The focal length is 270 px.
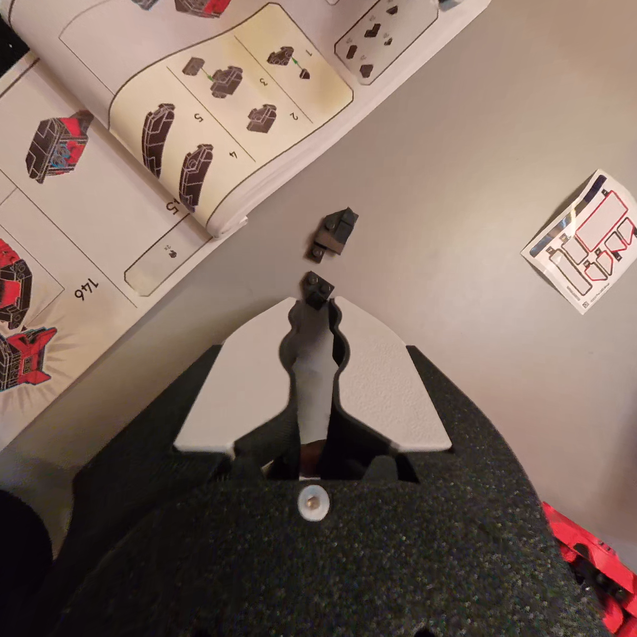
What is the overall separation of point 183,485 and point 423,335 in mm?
133

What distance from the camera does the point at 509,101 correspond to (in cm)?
14.7

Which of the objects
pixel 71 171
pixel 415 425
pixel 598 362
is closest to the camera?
pixel 415 425

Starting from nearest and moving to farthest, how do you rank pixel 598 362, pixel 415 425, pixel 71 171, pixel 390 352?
pixel 415 425 → pixel 390 352 → pixel 71 171 → pixel 598 362

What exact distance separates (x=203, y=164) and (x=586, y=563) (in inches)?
10.62

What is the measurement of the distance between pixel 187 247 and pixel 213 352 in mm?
76

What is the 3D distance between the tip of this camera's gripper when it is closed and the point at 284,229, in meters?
0.04

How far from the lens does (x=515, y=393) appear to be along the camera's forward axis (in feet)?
0.51

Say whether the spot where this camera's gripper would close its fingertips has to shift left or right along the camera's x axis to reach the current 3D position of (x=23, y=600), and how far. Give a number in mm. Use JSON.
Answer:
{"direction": "left", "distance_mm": 146}

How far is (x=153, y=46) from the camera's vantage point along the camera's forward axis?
0.377ft

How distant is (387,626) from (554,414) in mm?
178

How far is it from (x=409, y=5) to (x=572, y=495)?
0.29 m

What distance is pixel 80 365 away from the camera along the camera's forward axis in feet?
0.46

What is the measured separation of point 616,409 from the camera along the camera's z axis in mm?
160

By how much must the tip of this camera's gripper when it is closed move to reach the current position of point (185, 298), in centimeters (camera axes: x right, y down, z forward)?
(-6.9, -0.2, -0.1)

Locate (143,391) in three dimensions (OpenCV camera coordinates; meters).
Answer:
(-0.095, 0.040, 0.145)

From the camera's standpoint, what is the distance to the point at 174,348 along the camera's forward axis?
0.473ft

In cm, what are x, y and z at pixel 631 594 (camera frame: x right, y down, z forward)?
(15.5, 13.7, 13.2)

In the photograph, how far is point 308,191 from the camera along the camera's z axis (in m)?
0.14

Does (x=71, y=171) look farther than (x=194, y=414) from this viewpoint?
Yes

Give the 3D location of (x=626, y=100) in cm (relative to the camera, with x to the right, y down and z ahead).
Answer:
(17.3, -12.2, 15.0)

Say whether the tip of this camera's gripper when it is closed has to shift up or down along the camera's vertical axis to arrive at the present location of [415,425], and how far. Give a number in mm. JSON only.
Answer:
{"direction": "down", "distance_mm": 36}

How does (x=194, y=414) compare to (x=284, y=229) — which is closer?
(x=194, y=414)

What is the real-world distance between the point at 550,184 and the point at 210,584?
0.712 feet

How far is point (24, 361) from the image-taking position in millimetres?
140

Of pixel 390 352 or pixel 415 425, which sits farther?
pixel 390 352

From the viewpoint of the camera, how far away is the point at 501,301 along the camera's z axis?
15.3cm
